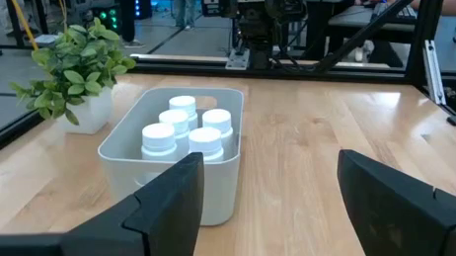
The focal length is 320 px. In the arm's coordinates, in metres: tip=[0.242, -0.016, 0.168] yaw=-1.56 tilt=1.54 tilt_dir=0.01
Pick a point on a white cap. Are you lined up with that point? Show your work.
White cap: pixel (215, 118)
Spot straight below the gripper: below the image
Error right in the image ≈ -0.038 m
Error up in the image ≈ 0.264 m
Image right, in the arm's axes = (cos(yaw), sin(yaw)) = (cos(-1.56), sin(-1.56)) = (0.011, -1.000)
Image up, in the arm's axes = (-sin(yaw), cos(yaw)) = (1.000, 0.011)
Move = error right × image right + error up × image up = -0.038 × (0.011, -1.000) + 0.264 × (1.000, 0.011) = (0.264, 0.041) m
Target = tip + move = (0.242, -0.016) + (0.264, 0.041) = (0.506, 0.025) m
Length of the move = √(0.264² + 0.041²) = 0.267 m
Lined up (within 0.02 m)? 0.267 ≥ 0.02, so no
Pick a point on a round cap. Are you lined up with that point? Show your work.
Round cap: pixel (159, 132)
Spot straight below the gripper: below the image
Error right in the image ≈ -0.098 m
Error up in the image ≈ 0.223 m
Image right, in the arm's axes = (cos(yaw), sin(yaw)) = (cos(-1.56), sin(-1.56)) = (0.011, -1.000)
Image up, in the arm's axes = (-sin(yaw), cos(yaw)) = (1.000, 0.011)
Move = error right × image right + error up × image up = -0.098 × (0.011, -1.000) + 0.223 × (1.000, 0.011) = (0.222, 0.100) m
Target = tip + move = (0.242, -0.016) + (0.222, 0.100) = (0.464, 0.084) m
Length of the move = √(0.222² + 0.100²) = 0.243 m
Lined up (within 0.02 m)? 0.243 ≥ 0.02, so no
